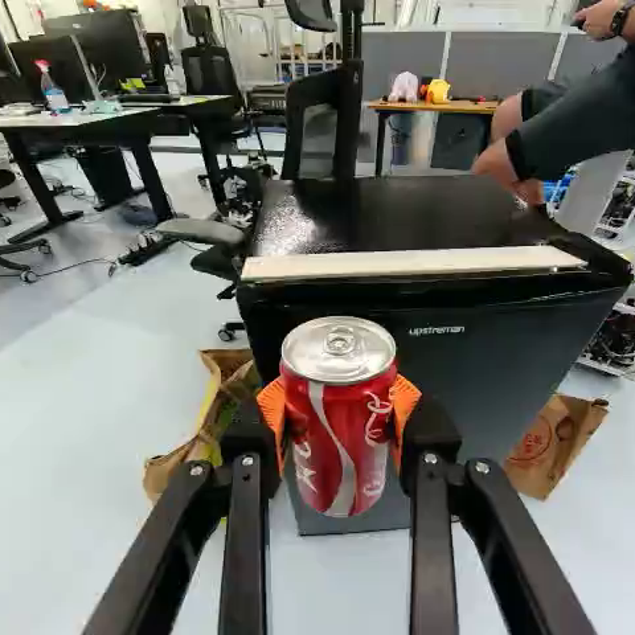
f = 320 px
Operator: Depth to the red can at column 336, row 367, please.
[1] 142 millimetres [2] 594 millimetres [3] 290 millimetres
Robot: 1
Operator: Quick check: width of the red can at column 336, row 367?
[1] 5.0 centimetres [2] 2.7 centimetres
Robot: 1
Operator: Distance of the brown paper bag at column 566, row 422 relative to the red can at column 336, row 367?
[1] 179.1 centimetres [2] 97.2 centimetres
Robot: 2
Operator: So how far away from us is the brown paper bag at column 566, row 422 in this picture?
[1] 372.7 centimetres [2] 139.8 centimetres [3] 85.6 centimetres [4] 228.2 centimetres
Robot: 3
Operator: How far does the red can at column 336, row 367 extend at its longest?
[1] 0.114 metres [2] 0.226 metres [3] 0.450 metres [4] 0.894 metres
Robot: 1
